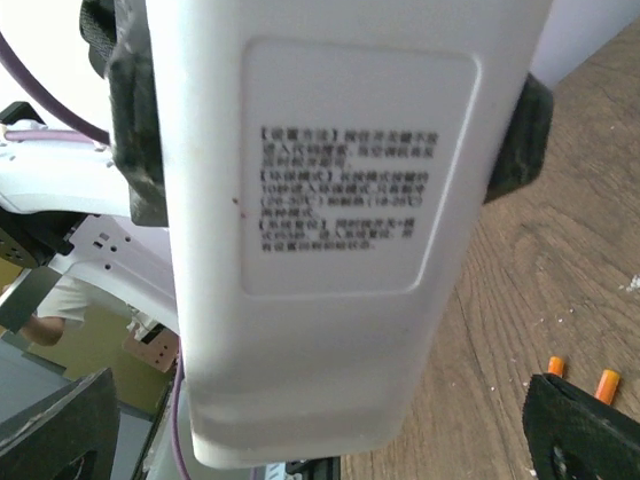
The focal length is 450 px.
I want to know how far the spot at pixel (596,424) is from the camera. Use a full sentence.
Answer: The estimated depth of the spot at pixel (596,424) from the camera is 0.067 m.
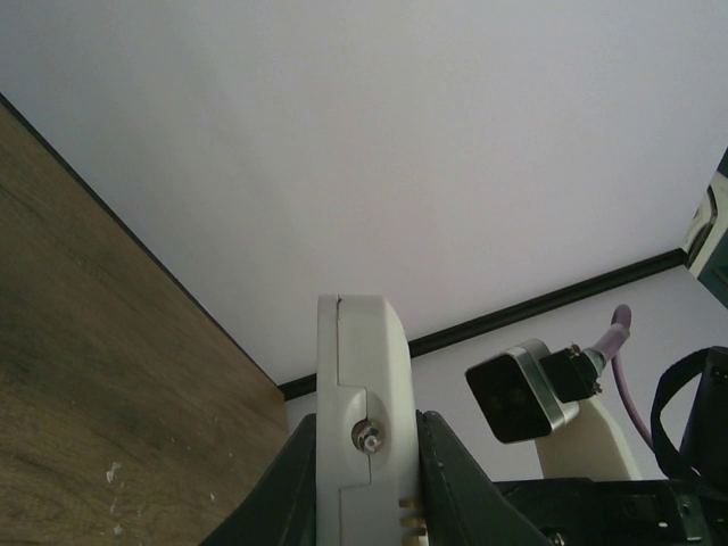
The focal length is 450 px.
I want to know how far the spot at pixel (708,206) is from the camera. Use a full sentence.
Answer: The estimated depth of the spot at pixel (708,206) from the camera is 2.235 m.
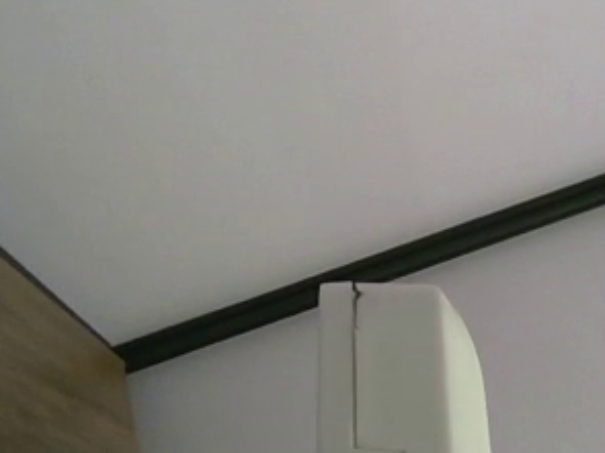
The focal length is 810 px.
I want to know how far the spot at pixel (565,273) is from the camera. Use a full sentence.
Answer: The estimated depth of the spot at pixel (565,273) from the camera is 0.958 m.
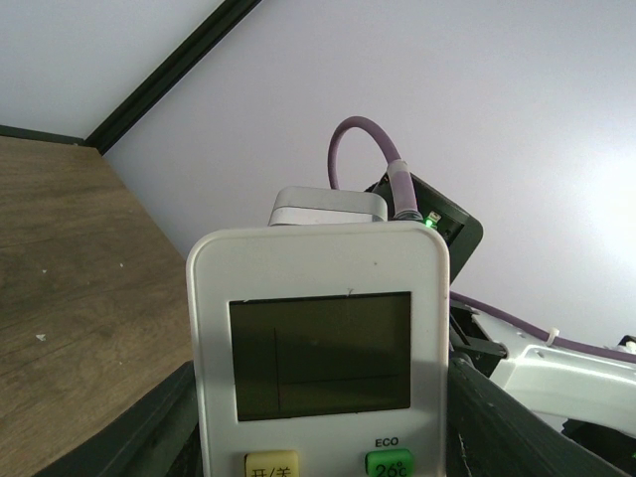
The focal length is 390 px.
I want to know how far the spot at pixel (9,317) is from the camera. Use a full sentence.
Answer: The estimated depth of the spot at pixel (9,317) from the camera is 0.363 m.
